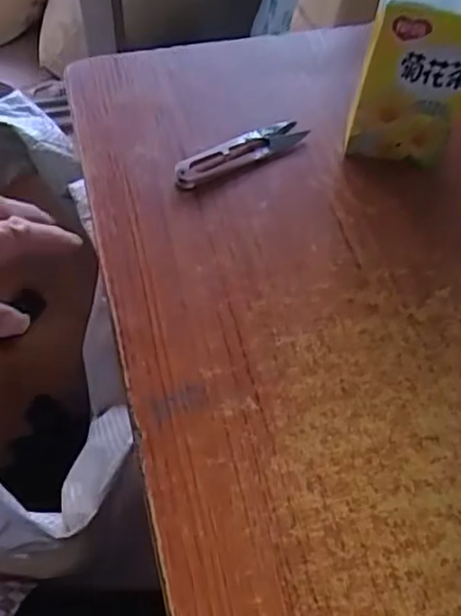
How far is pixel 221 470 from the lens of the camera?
1.067ft

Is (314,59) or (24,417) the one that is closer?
(314,59)

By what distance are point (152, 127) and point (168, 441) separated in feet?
0.779

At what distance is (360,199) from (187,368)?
170 millimetres

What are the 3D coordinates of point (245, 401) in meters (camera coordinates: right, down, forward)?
(0.008, 0.051, 0.348)

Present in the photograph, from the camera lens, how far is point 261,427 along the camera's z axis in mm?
340

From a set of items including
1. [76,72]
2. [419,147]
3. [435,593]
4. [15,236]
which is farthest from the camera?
[76,72]

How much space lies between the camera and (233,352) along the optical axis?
1.198 ft

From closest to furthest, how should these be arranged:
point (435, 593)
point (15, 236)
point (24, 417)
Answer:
1. point (435, 593)
2. point (15, 236)
3. point (24, 417)

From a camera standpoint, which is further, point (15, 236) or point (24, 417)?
point (24, 417)

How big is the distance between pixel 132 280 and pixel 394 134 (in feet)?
0.654

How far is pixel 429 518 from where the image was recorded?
317 millimetres

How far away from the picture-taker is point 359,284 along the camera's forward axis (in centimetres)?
39.8

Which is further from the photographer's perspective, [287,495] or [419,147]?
[419,147]

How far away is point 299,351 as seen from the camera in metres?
0.368

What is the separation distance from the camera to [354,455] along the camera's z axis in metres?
0.335

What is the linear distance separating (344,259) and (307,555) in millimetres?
185

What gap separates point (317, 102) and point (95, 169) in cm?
16.7

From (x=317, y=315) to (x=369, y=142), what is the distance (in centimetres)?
13.7

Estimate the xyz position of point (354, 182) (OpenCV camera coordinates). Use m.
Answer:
(0.083, -0.084, 0.443)

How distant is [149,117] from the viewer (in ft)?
1.536

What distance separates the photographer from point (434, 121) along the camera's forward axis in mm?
423

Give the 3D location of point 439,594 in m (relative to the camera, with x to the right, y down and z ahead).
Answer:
(0.099, 0.135, 0.297)
